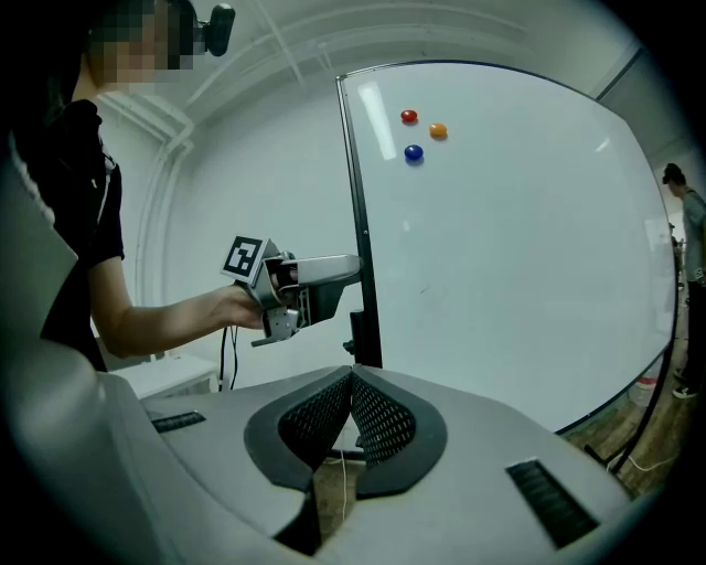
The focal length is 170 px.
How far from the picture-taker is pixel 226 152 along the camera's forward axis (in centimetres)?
110.2

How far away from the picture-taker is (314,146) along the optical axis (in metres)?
0.920

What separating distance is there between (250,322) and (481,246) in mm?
343

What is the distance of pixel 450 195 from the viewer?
20.9cm

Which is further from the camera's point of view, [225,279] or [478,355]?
[225,279]

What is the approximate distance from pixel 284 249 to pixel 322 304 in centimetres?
79.8

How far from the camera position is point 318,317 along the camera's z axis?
261 millimetres

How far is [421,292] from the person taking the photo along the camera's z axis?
22.2 centimetres

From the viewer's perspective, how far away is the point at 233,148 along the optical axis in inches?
42.74

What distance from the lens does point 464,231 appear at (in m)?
0.206

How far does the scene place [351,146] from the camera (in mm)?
245

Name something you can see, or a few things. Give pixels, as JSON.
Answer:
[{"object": "board", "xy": [520, 255]}]

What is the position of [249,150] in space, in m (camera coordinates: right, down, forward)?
(-0.866, -1.090, 1.038)

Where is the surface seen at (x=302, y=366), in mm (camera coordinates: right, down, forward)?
(-302, 504, 898)

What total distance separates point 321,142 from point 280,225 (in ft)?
2.055

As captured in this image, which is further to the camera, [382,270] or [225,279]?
[225,279]

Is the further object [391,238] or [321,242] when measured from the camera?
[321,242]

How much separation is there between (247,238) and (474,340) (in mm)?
345
